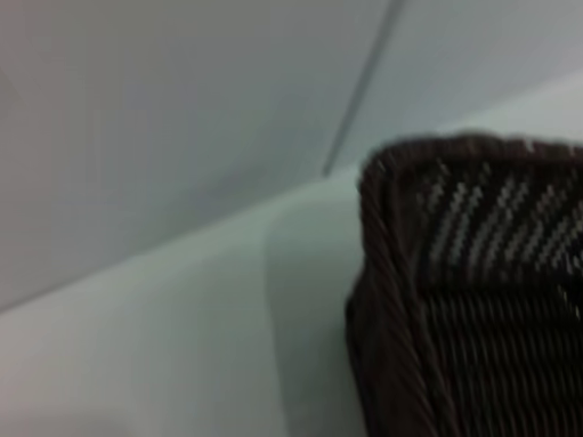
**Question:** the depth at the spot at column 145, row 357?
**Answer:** 431 millimeters

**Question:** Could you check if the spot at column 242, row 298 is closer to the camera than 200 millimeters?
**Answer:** No

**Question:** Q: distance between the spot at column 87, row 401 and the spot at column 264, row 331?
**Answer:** 120 millimeters

